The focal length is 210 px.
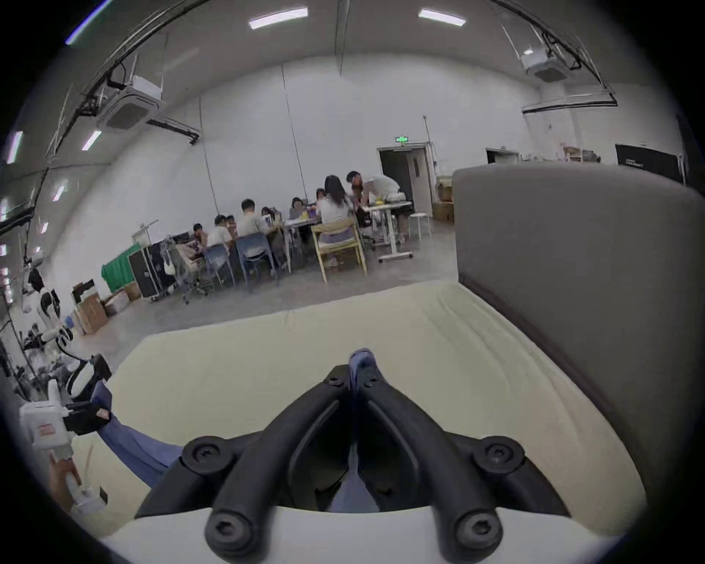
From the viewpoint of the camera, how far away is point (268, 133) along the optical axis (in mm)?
4209

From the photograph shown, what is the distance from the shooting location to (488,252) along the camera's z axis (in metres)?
0.649

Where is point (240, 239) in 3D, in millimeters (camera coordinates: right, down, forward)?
(-1462, -559, 2462)

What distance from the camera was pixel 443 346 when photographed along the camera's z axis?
560 millimetres

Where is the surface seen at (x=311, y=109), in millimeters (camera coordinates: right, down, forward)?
(-1031, -4420, 4104)

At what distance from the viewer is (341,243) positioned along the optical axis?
8.099ft

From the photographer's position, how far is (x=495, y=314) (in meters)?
0.622

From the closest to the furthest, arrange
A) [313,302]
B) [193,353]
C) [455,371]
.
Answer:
[455,371], [193,353], [313,302]

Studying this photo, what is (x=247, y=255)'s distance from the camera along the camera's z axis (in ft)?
8.490

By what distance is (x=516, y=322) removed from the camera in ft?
1.806

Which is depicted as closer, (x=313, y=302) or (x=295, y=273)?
(x=313, y=302)

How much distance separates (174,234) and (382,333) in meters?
7.034

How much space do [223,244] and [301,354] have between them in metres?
2.797

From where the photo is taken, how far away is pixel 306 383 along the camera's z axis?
0.536 meters

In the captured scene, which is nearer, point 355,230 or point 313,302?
point 313,302

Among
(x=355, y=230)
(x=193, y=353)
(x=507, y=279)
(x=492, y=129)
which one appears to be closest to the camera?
(x=507, y=279)

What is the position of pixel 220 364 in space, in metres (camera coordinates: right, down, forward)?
(-0.494, 0.309, 0.649)

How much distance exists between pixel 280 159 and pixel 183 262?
3493 mm

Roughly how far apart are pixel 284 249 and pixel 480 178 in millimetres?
3031

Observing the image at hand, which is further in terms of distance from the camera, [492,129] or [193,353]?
[492,129]

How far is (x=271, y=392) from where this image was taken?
514 millimetres

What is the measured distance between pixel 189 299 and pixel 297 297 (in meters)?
2.454

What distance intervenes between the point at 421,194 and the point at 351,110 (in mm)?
3156
